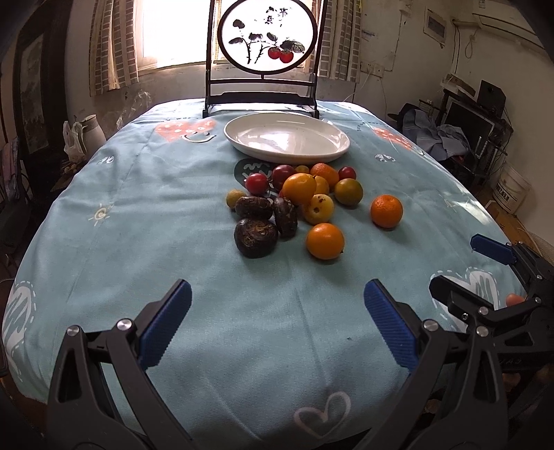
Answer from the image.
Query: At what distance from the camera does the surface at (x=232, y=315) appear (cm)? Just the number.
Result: 16.4
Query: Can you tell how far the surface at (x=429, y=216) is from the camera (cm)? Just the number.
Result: 28.1
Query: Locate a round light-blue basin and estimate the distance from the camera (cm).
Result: Can't see any round light-blue basin.
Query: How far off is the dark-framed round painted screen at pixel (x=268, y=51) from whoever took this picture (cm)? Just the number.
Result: 50.3
